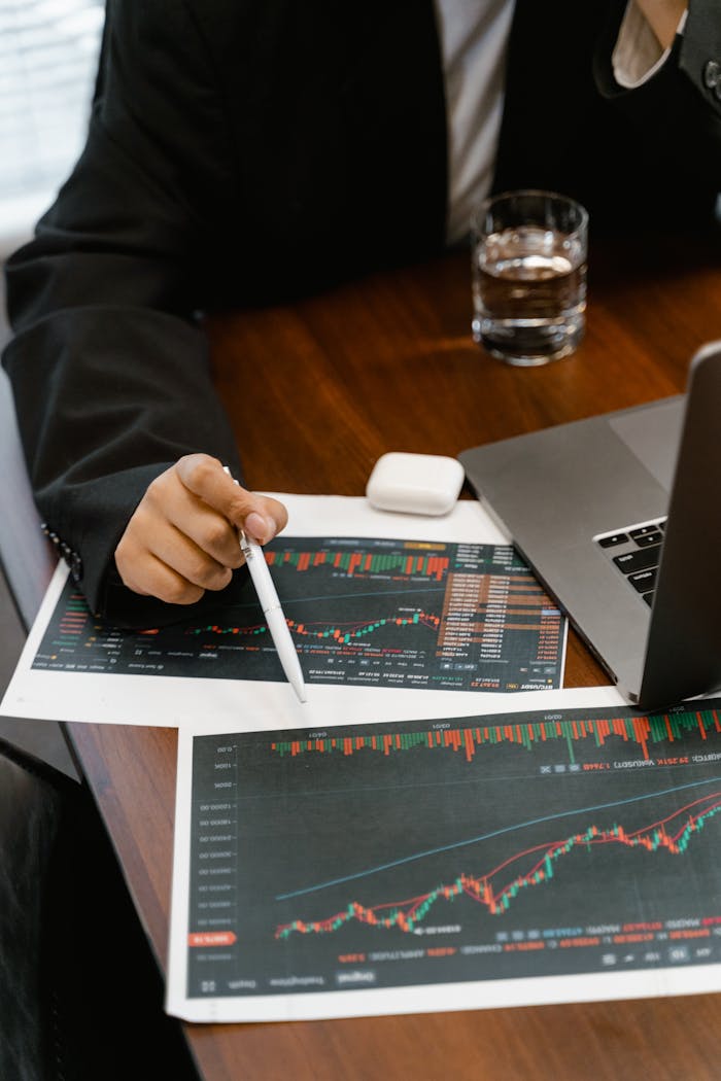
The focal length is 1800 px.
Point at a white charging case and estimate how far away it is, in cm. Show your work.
Location: (415, 483)
Edge pixels: (366, 485), (462, 481)
Span in pixels = √((462 - 366)² + (485 - 481)²) = 96 px
Actual span ≈ 5.5 cm
Depth = focal length · actual span / span in pixels = 1800 · 5.5 / 96 = 103.1 cm
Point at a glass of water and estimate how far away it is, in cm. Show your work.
Location: (529, 275)
Edge pixels: (527, 365), (529, 190)
Span in pixels = √((529 - 527)² + (365 - 190)²) = 175 px
Actual span ≈ 11.0 cm
Depth = focal length · actual span / span in pixels = 1800 · 11.0 / 175 = 113.1 cm
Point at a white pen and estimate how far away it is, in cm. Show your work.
Location: (272, 611)
Edge pixels: (225, 466), (303, 699)
Span in pixels = √((303 - 225)² + (699 - 466)²) = 246 px
Actual span ≈ 12.7 cm
Depth = focal length · actual span / span in pixels = 1800 · 12.7 / 246 = 92.9 cm
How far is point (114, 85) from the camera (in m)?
1.176
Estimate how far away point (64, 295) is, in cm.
114.8
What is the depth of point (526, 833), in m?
0.844
